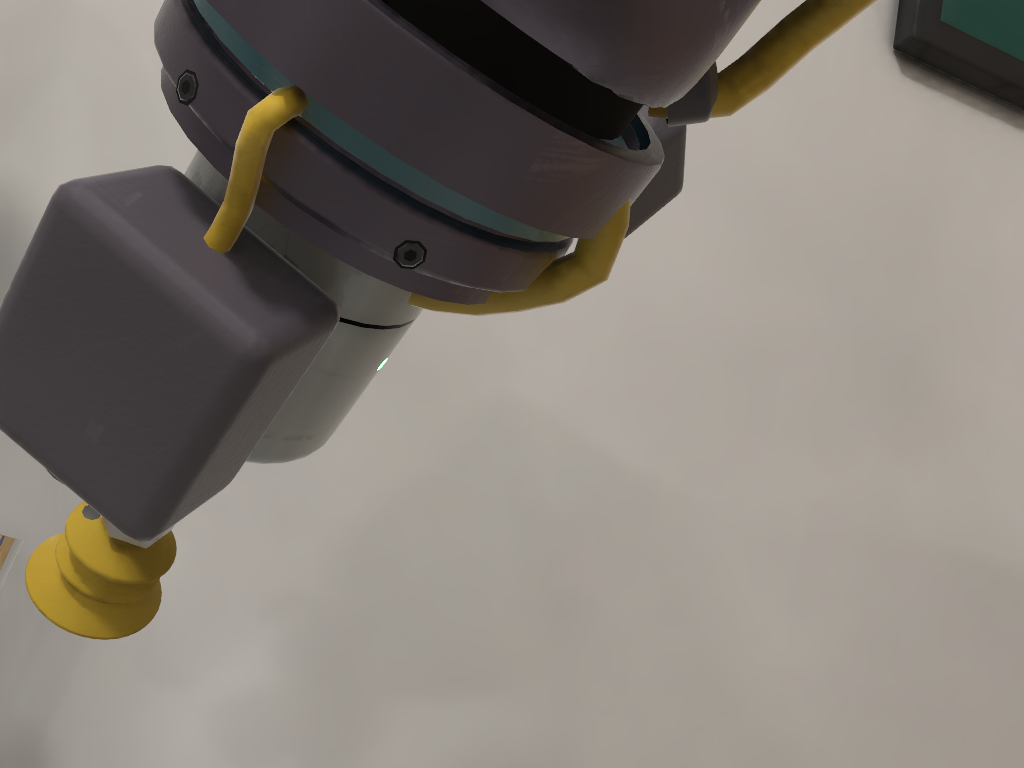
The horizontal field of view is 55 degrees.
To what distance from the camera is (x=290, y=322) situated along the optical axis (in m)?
0.116

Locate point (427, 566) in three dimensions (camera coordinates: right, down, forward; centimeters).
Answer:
(-3.2, 7.0, 37.3)

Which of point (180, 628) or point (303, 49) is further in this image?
point (180, 628)

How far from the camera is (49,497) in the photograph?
32.8 cm

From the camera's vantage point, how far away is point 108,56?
0.352 metres

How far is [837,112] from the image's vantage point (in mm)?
473

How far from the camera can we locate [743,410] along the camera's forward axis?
0.433m

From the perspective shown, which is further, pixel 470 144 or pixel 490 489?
pixel 490 489

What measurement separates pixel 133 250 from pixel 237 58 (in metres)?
0.025

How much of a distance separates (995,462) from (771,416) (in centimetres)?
13.3

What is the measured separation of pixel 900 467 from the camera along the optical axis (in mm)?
461

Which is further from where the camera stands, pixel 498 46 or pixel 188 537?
pixel 188 537

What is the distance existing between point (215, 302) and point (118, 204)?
0.055 feet

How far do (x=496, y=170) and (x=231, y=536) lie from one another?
27.0cm

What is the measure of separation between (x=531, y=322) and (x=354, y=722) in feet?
0.552

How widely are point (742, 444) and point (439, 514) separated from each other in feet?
0.467

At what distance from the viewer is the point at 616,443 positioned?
0.408 meters

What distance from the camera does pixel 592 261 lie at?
0.424 ft

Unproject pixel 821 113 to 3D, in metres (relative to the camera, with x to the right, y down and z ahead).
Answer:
(0.149, -0.130, 0.469)

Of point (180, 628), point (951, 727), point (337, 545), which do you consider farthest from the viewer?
point (951, 727)

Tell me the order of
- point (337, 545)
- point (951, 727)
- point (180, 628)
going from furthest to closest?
point (951, 727) → point (337, 545) → point (180, 628)

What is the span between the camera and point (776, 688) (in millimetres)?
422

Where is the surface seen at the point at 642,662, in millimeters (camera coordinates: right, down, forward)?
(54, 114, 400)
